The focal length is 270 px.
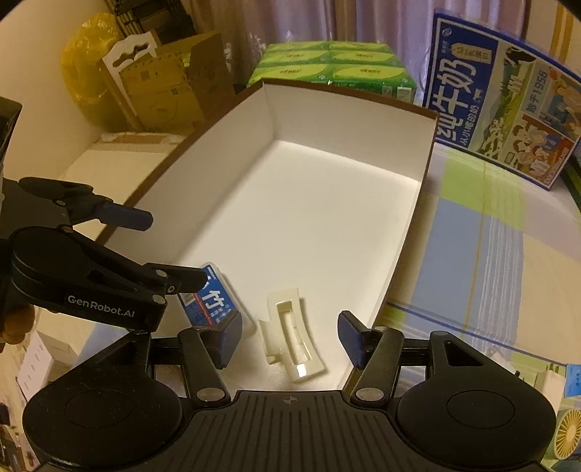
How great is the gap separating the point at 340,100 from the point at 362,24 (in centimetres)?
109.1

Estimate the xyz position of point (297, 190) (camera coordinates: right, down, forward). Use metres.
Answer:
(0.010, -0.082, 0.359)

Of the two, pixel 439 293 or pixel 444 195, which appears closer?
pixel 439 293

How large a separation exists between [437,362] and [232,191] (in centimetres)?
35.1

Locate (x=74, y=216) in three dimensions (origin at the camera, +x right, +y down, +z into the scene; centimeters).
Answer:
(-15.5, -2.5, 15.0)

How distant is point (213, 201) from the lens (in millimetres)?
353

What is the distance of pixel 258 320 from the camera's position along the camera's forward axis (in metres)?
0.271

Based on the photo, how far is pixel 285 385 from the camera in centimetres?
23.7

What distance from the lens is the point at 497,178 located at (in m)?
0.335

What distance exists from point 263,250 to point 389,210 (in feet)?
0.538

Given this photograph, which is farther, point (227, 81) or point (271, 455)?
point (227, 81)

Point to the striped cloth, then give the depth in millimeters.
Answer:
(490, 254), 275 millimeters

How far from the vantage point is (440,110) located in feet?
1.100

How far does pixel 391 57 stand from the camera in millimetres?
387

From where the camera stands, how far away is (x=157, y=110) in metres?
0.945

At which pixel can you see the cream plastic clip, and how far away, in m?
(292, 341), 0.253 m

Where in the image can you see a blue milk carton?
(501, 98)

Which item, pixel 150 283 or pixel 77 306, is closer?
pixel 77 306

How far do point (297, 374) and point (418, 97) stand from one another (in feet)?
1.381

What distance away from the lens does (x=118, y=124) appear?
110.6 centimetres
